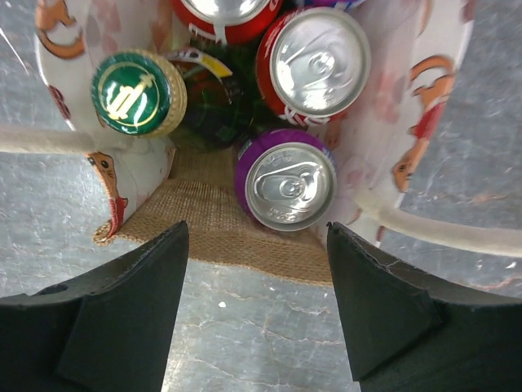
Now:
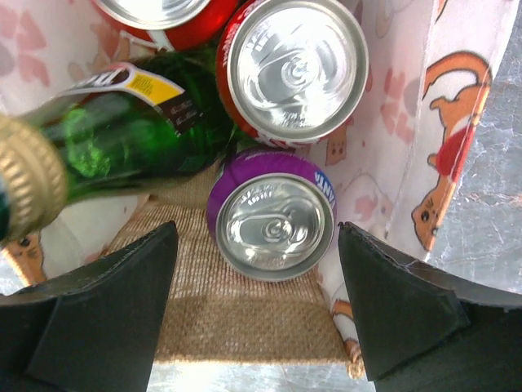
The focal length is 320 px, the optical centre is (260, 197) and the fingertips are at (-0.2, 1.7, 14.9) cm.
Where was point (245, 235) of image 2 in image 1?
[266, 191]
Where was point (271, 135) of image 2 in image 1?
[296, 110]
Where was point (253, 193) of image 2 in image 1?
[277, 157]
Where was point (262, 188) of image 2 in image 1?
[284, 154]
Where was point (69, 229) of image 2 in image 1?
[128, 168]
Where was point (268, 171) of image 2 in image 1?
[290, 141]
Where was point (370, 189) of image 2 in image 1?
[358, 165]
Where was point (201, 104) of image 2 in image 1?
[242, 86]
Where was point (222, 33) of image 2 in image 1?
[263, 34]
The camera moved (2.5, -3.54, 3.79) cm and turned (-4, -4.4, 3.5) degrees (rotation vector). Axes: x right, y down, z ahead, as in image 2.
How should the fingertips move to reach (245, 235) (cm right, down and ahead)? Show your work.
Same point in image 1: (266, 191)
Lens distortion: small
With the camera's turn undone = (266, 191) rotated by (4, 4.4, -3.5) degrees = (290, 167)
Shift in y = 167 - 235 = -68 px
Pixels from centre = 167 - 197 = -30 px
Depth = (focal length * move down - pixels from centre * move ahead) / shift = (320 * (-3.54) - (-30) * 3.79) / (-68) = (-1132.8 - (-113.7)) / (-68) = -1019.1 / (-68) = 15.0 cm
Right of the camera = (x - centre x) * depth / focal length = (245 - 260) * 15.0 / 320 = -0.7 cm
Down from the camera = (y - centre y) * depth / focal length = (235 - 197) * 15.0 / 320 = 1.8 cm
From the fingertips = (right, down, depth) - fingertips = (-0.7, 1.8, 15.0) - (-0.2, 1.7, 14.9) = (-0.5, 0.1, 0.1) cm
Is that point where the fingertips would close? yes
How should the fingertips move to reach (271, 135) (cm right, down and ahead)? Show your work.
Same point in image 1: (296, 110)
Lens distortion: small
With the camera's turn undone = (296, 110) rotated by (4, 4.4, -3.5) degrees = (316, 81)
Shift in y = 81 - 135 = -54 px
Pixels from centre = 81 - 197 = -116 px
Depth = (focal length * move down - pixels from centre * move ahead) / shift = (320 * (-3.54) - (-116) * 3.79) / (-54) = (-1132.8 - (-439.64)) / (-54) = -693.16 / (-54) = 12.8 cm
Right of the camera = (x - centre x) * depth / focal length = (271 - 260) * 12.8 / 320 = 0.4 cm
Down from the camera = (y - centre y) * depth / focal length = (135 - 197) * 12.8 / 320 = -2.5 cm
From the fingertips = (right, down, depth) - fingertips = (0.4, -2.5, 12.8) - (-0.2, 1.7, 14.9) = (0.6, -4.2, -2.1) cm
Is that point where the fingertips would close? no
